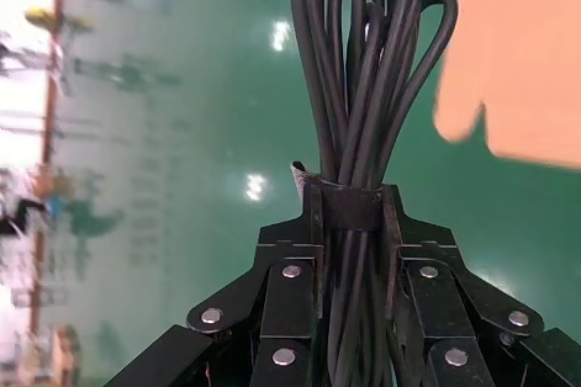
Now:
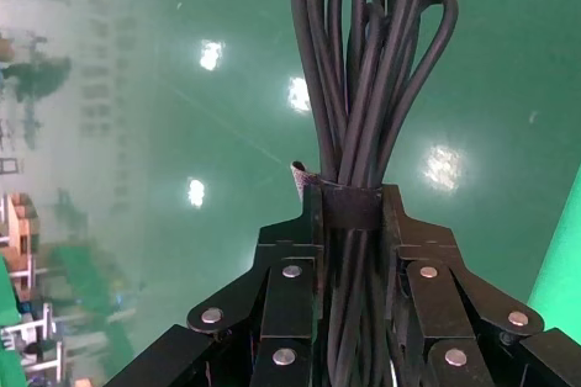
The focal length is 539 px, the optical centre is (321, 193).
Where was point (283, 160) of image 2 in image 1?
hidden
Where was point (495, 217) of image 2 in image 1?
out of view
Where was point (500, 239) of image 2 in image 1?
out of view
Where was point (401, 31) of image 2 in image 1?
on the gripper
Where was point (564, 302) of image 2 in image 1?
out of view
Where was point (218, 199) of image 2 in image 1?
hidden
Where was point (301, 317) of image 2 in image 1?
on the gripper
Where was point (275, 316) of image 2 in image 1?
on the gripper
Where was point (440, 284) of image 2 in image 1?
on the gripper
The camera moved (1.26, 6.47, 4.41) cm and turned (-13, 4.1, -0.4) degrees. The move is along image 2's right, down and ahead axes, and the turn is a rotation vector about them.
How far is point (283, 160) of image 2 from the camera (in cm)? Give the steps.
In image 1: hidden, so can't triangulate
Depth ≈ 72.2 cm
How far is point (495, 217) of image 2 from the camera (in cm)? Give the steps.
In image 1: out of view, so can't triangulate
Depth ≈ 46.9 cm
